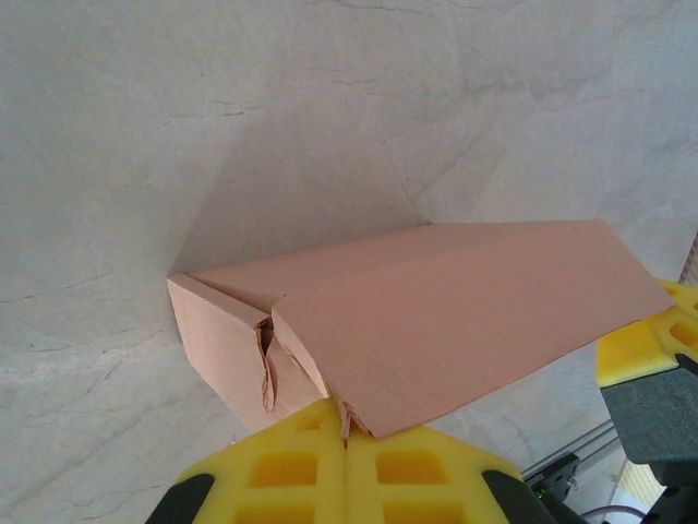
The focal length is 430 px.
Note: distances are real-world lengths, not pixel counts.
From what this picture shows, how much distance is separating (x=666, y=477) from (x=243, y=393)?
16.3 cm

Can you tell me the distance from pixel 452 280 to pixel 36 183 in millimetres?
140

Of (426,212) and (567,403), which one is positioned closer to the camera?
(426,212)

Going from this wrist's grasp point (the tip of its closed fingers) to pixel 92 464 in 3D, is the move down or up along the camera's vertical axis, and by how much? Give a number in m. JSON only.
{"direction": "down", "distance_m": 0.054}

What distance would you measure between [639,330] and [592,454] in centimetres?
53.9

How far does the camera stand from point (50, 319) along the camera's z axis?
0.160 metres

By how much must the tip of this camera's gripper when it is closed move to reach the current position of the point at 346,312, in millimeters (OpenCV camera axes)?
(0, -24, 3)

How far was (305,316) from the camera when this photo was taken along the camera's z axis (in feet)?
0.305

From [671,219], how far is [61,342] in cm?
56.8

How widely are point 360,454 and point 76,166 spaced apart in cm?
14.2

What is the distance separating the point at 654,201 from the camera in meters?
0.429

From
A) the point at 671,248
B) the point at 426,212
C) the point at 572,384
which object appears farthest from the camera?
the point at 671,248

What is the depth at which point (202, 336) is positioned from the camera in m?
0.154

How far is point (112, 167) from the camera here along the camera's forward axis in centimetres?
15.5

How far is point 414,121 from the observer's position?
226mm

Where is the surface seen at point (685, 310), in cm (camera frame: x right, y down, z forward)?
(12.5, 1.7, 15.5)

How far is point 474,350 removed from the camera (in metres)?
0.099

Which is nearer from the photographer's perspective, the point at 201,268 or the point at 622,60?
the point at 201,268

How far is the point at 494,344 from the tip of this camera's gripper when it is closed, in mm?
40

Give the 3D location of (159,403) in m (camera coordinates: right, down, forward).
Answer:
(-0.084, 0.064, 0.196)

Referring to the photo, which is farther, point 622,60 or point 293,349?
point 622,60

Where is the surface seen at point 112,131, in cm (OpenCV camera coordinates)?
(-8.2, -4.7, 15.2)

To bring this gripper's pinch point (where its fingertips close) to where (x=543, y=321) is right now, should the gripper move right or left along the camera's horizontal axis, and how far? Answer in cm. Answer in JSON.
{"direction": "right", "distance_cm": 5.3}

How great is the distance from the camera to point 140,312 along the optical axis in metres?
0.178

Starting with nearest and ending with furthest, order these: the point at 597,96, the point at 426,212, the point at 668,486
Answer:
the point at 668,486, the point at 426,212, the point at 597,96

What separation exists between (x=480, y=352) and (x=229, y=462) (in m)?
0.060

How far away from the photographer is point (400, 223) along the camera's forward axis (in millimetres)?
243
